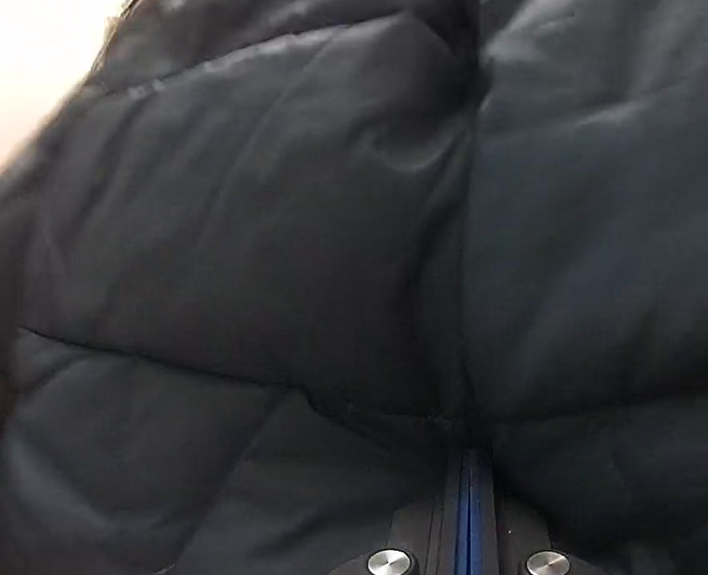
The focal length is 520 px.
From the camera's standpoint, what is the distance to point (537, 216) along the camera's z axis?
9.0 centimetres

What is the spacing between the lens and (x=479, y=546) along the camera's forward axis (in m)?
0.073

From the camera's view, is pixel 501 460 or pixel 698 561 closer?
pixel 698 561

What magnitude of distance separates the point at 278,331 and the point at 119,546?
7.9 centimetres

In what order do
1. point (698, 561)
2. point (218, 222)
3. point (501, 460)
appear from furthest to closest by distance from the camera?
point (218, 222), point (501, 460), point (698, 561)

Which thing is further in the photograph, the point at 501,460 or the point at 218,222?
the point at 218,222

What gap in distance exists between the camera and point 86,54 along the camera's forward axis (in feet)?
5.366

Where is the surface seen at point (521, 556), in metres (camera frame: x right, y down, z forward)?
(0.025, 0.042, 0.070)

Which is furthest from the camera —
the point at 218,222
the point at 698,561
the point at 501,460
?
the point at 218,222

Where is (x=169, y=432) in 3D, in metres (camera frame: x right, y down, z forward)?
(-0.051, 0.037, 0.130)

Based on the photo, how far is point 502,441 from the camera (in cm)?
9.9

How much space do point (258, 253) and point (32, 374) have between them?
0.104m

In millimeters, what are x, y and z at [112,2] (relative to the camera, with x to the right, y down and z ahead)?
(-1024, -1121, 1686)

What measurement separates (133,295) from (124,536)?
0.068 metres

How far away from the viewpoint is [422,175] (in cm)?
11.9

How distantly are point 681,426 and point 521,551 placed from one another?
0.033 metres

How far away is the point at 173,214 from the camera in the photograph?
14.2cm

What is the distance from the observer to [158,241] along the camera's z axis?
142 mm

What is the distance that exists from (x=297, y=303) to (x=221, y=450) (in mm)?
42

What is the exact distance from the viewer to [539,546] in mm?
72

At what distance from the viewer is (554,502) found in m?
0.087

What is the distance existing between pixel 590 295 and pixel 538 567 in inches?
1.75
